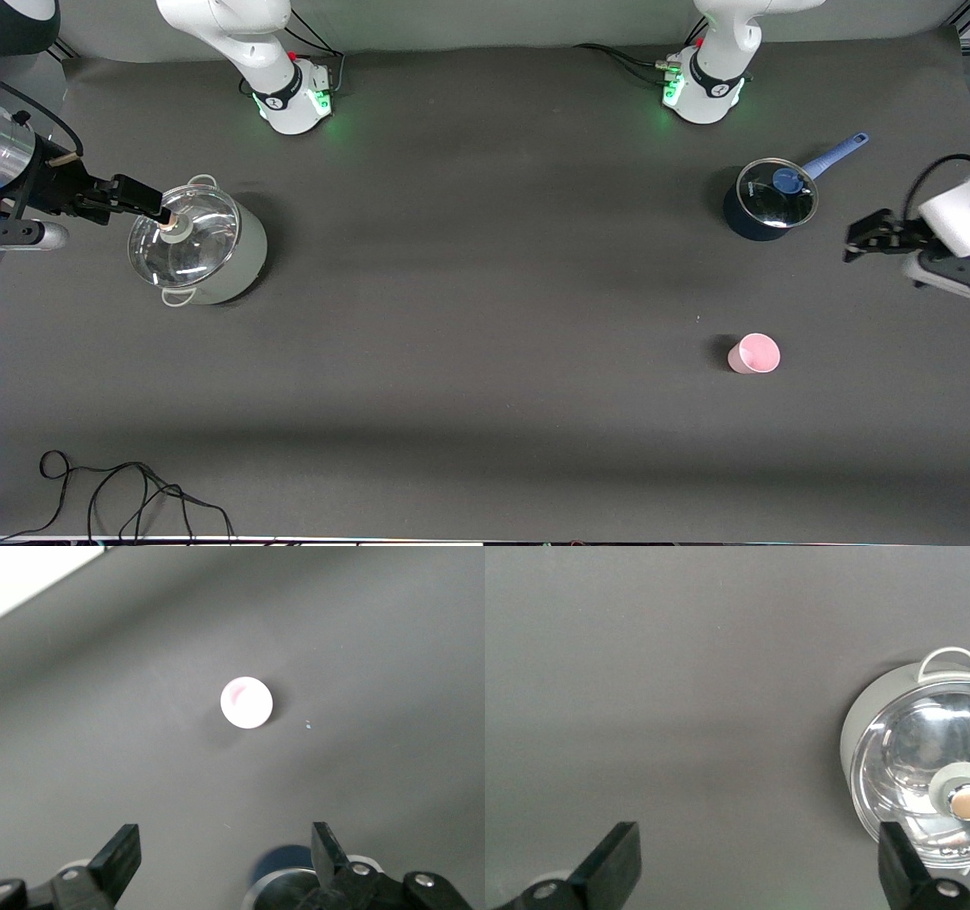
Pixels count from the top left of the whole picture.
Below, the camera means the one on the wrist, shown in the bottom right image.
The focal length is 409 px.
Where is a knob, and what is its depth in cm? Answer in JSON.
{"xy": [967, 802], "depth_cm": 42.5}
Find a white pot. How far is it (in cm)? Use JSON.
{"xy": [860, 723], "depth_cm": 51.1}
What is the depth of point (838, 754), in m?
0.620
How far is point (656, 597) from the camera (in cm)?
58.4
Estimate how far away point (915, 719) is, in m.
0.565
